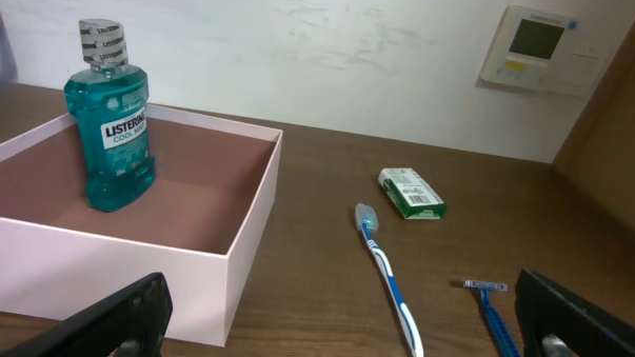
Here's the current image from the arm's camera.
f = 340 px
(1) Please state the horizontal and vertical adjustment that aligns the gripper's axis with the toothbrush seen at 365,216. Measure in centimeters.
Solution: 3.5 centimeters right, then 14.6 centimeters down
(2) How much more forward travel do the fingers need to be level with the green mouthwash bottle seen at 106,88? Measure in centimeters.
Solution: 21.2 centimeters
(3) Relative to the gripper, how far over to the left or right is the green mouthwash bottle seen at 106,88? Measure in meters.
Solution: 0.192 meters left
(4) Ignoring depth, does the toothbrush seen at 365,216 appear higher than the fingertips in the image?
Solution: yes
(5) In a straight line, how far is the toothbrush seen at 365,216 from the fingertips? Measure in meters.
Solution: 0.304 meters
